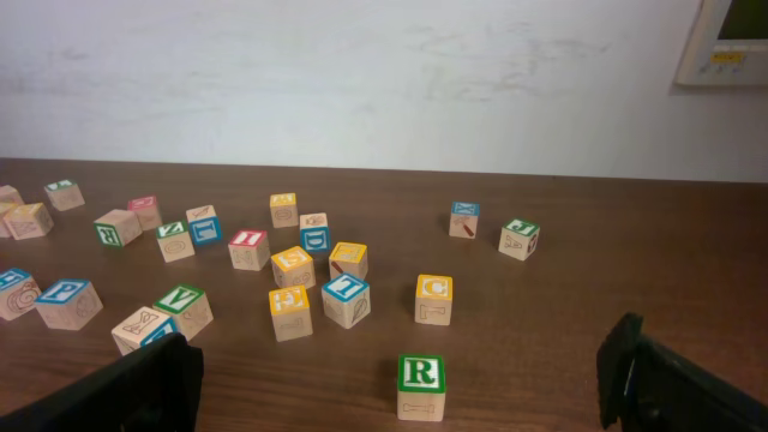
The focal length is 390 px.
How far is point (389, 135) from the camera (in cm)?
60.8
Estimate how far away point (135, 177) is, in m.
0.624
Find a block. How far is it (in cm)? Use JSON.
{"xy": [67, 305], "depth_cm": 32.3}
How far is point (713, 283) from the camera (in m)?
0.380
